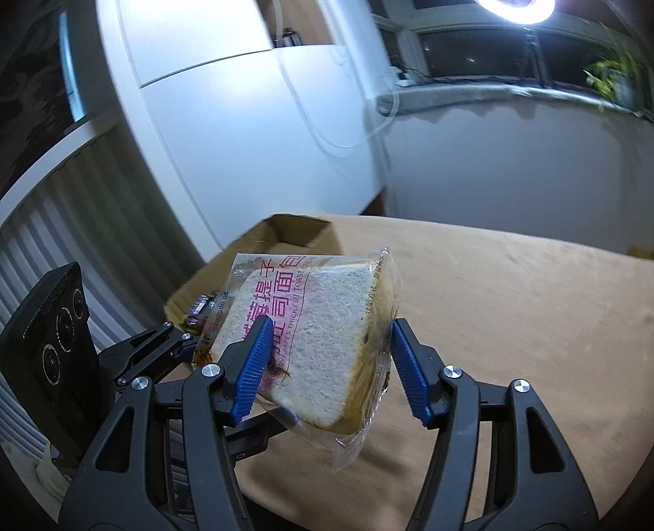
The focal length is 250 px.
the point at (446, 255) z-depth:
32 cm
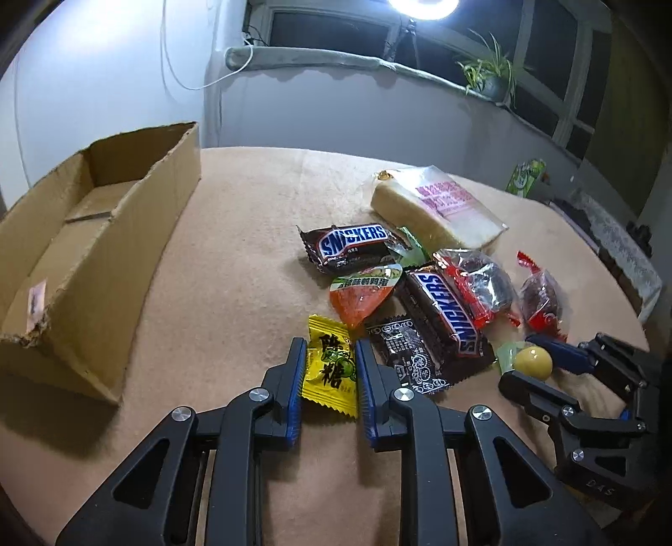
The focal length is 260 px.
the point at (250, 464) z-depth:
5 cm
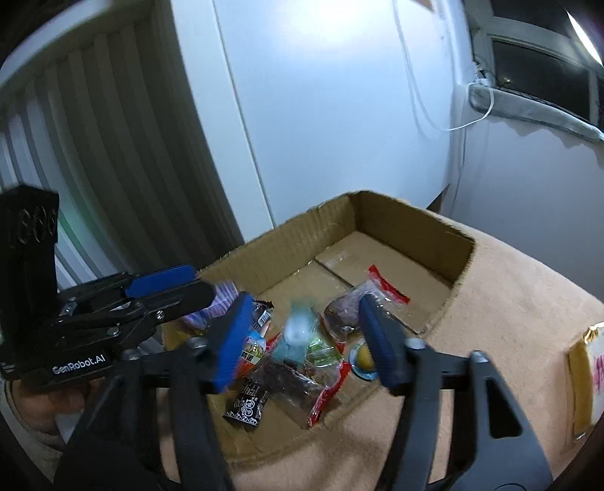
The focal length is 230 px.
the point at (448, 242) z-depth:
20 cm
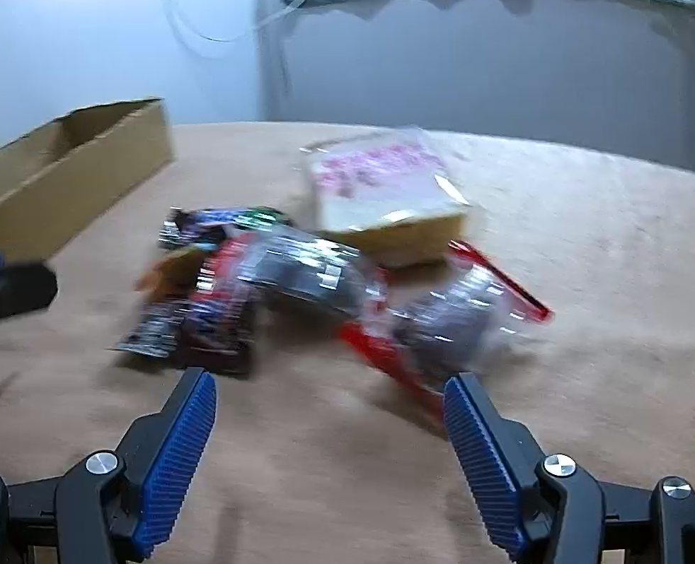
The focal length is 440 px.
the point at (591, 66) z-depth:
62 cm
